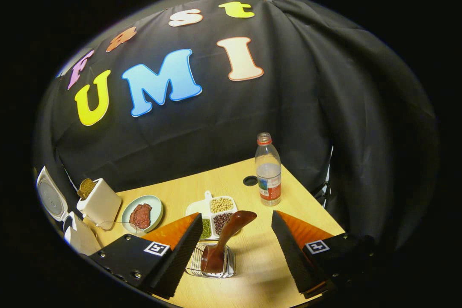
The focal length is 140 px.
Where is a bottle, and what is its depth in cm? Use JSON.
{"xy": [266, 157], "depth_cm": 27.3}
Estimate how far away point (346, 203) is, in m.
0.514
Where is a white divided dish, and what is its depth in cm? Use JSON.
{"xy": [199, 206], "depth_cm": 38.4}
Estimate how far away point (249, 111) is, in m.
0.580
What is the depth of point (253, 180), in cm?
45.1
